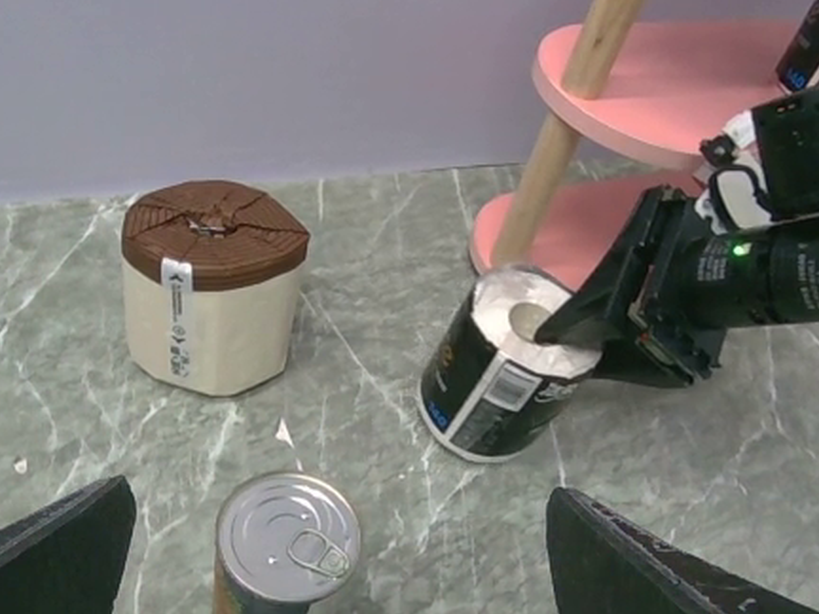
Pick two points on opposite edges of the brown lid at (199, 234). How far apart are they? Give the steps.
True size: about 12.1 cm
Opposite edges: (122, 234), (308, 234)
Size in the image = 308 - 122 = 186 px
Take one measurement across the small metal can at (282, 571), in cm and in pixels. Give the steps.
True size: about 6.8 cm
Opposite edges: (214, 569), (353, 575)
Size in the image = sqrt((353 - 214)^2 + (575 - 569)^2) = 139 px
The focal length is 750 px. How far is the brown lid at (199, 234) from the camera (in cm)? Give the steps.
Depth = focal length * true size / size in the image = 750 * 12.1 / 186 = 48.8 cm
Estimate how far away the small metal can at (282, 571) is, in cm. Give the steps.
Depth = focal length * true size / size in the image = 750 * 6.8 / 139 = 36.7 cm
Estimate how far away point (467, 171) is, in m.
0.783
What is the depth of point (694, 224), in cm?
44.4
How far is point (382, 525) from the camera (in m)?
0.509
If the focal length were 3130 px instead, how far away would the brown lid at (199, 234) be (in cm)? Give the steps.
Depth = focal length * true size / size in the image = 3130 * 12.1 / 186 = 203.6 cm
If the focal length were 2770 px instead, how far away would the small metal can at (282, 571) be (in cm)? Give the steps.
Depth = focal length * true size / size in the image = 2770 * 6.8 / 139 = 135.5 cm
